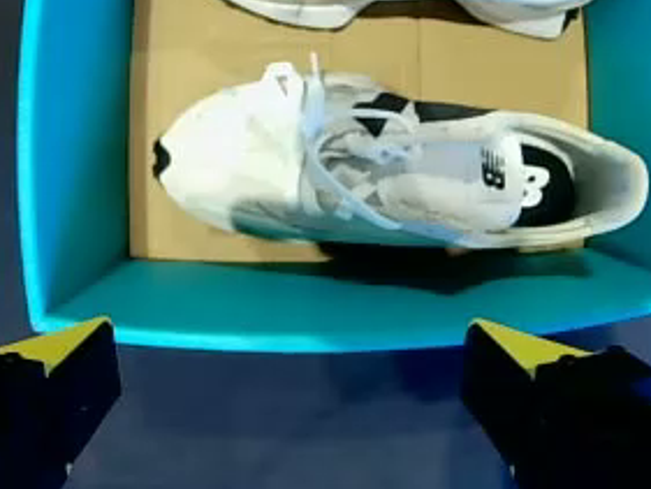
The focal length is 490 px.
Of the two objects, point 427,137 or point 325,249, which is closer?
point 427,137

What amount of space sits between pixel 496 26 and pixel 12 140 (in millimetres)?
384

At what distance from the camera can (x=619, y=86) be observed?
0.975ft

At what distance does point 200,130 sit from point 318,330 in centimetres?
12.8

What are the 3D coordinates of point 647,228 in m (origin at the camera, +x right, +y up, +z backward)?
(0.219, 0.000, -0.281)

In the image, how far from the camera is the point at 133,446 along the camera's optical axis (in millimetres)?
375

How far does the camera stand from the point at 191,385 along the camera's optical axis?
0.37m

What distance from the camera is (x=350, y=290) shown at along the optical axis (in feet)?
0.93

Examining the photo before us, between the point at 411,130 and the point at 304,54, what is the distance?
11.7cm

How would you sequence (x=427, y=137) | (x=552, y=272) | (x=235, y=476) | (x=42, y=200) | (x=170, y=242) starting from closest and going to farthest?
(x=42, y=200)
(x=427, y=137)
(x=552, y=272)
(x=170, y=242)
(x=235, y=476)

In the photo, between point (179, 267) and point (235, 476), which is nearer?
point (179, 267)

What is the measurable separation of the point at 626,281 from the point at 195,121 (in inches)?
11.09

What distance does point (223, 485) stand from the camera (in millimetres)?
388

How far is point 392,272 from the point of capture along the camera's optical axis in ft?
1.05

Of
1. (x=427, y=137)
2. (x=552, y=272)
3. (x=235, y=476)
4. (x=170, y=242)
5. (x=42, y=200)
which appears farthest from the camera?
(x=235, y=476)

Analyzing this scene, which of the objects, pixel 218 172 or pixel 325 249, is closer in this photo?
pixel 218 172

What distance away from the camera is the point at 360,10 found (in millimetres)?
312

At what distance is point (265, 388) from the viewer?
1.213 ft

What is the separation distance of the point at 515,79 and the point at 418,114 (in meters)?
0.13

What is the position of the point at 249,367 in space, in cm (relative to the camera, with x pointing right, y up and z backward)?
(-5.7, -9.6, -36.6)

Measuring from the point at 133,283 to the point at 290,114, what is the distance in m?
0.14

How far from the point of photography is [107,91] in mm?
272

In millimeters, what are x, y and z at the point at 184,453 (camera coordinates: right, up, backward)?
(-115, -182, -379)
